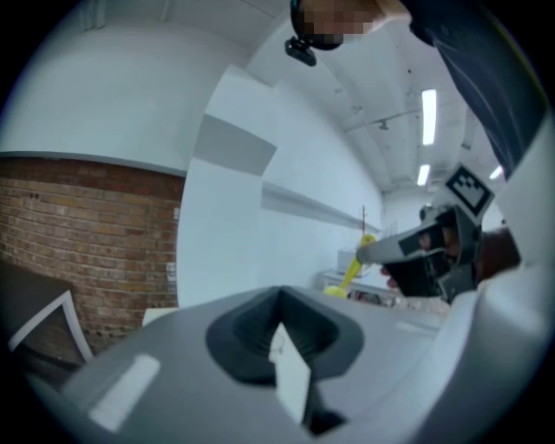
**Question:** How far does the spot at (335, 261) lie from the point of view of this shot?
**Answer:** 1.625 m.

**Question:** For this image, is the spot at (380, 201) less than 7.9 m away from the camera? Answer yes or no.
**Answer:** Yes.

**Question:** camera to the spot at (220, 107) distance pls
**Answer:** 0.444 m.

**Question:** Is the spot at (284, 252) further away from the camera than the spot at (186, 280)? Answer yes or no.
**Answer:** Yes.

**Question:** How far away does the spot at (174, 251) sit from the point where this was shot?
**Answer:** 0.605 m.

